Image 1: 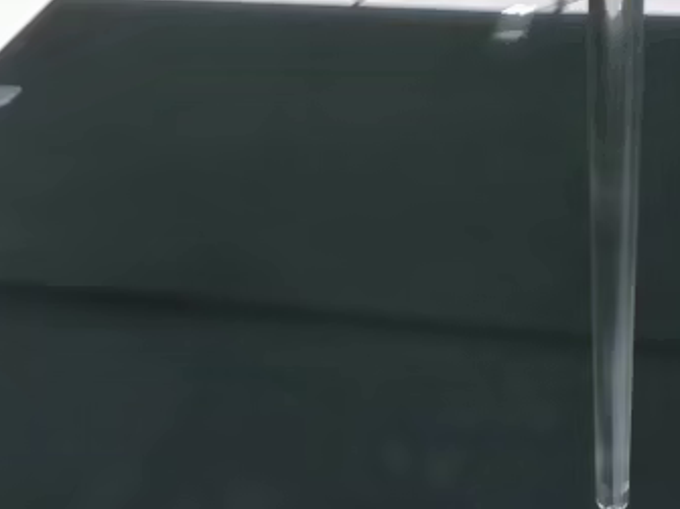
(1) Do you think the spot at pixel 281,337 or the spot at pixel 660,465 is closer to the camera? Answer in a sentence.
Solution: Comparing the spot at pixel 281,337 with the spot at pixel 660,465, the nearer to the camera is the spot at pixel 660,465.
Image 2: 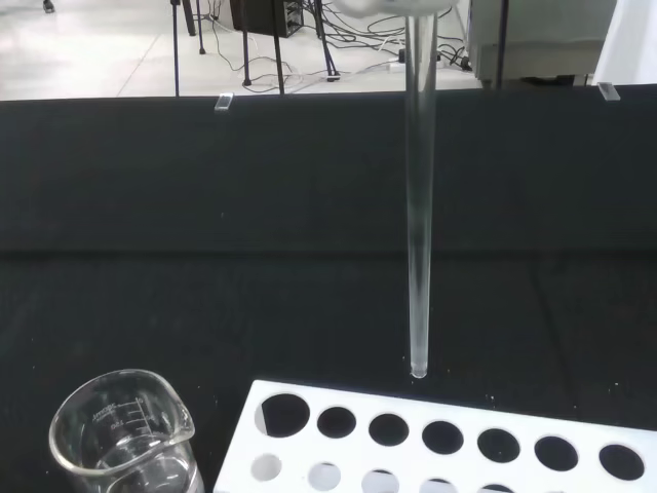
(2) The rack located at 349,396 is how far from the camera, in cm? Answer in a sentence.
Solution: The range from the camera to the rack located at 349,396 is 35.9cm.
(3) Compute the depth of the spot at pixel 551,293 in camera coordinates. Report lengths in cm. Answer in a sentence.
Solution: Relative to the camera, the spot at pixel 551,293 sits at a depth of 54.0cm.
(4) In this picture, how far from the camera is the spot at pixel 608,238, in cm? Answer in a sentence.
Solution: The range from the camera to the spot at pixel 608,238 is 59.2cm.
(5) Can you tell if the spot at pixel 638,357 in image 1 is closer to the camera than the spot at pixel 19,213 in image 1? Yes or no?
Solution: yes
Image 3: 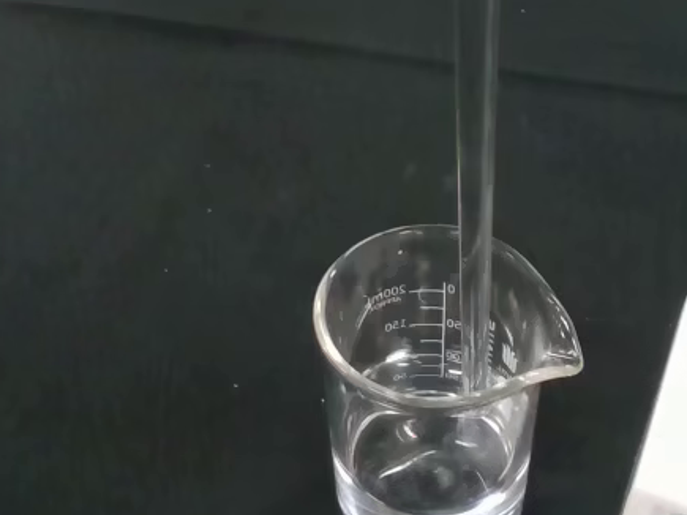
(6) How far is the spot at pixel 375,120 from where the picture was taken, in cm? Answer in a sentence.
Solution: Looking through the camera, the spot at pixel 375,120 is about 49.1cm away.
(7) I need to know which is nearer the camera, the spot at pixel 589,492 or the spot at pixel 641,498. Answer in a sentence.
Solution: Comparing how far the spot at pixel 589,492 and the spot at pixel 641,498 are from the camera, the nearer is the spot at pixel 641,498.
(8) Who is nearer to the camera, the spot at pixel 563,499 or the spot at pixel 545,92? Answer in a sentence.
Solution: The spot at pixel 563,499 and the spot at pixel 545,92 differ in depth, and the closer of them is the spot at pixel 563,499.
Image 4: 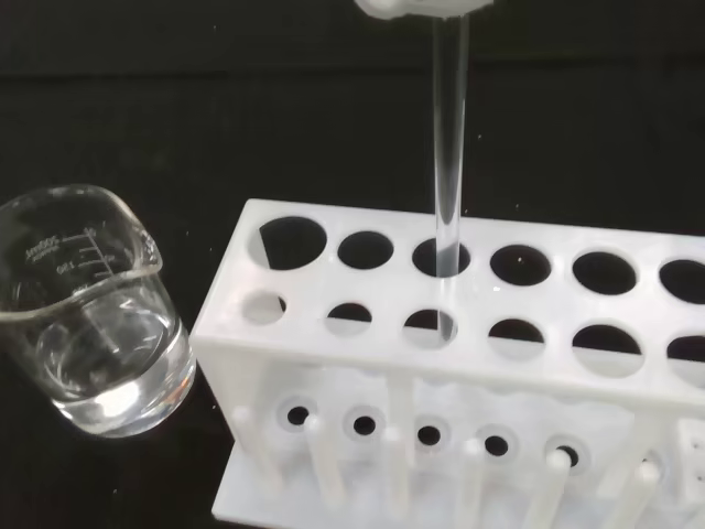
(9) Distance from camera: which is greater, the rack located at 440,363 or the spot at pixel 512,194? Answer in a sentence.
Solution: Checking the rack located at 440,363 against the spot at pixel 512,194, the farther from the camera turns out to be the spot at pixel 512,194.
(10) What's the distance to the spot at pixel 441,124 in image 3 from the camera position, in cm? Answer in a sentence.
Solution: The spot at pixel 441,124 in image 3 sits 48.7cm from the camera.
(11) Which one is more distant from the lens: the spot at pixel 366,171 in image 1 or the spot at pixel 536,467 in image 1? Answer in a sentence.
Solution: Depth comparison of the spot at pixel 366,171 in image 1 and the spot at pixel 536,467 in image 1: the farther is the spot at pixel 366,171 in image 1.
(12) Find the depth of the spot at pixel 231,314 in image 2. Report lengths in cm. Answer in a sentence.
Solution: The camera's distance to the spot at pixel 231,314 in image 2 comes out to 53.7cm.
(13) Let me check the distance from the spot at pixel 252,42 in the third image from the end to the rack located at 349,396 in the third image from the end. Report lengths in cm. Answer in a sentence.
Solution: The spot at pixel 252,42 in the third image from the end and the rack located at 349,396 in the third image from the end are 283.1cm apart.
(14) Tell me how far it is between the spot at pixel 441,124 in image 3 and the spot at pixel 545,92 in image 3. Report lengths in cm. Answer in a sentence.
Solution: Measured point to point, the spot at pixel 441,124 in image 3 and the spot at pixel 545,92 in image 3 are 6.1cm apart.
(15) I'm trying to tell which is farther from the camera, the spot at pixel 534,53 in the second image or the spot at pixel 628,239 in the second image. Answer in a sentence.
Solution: Of the spot at pixel 534,53 in the second image and the spot at pixel 628,239 in the second image, the more distant from the viewpoint is the spot at pixel 534,53 in the second image.
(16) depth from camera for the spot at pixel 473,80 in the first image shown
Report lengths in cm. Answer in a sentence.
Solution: The depth of the spot at pixel 473,80 in the first image shown is 78.8cm.
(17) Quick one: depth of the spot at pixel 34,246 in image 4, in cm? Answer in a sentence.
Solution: The spot at pixel 34,246 in image 4 is at a depth of 28.8cm.
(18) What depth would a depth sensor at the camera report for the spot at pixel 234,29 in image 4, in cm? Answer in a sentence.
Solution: In camera coordinates, the spot at pixel 234,29 in image 4 has a depth of 52.7cm.
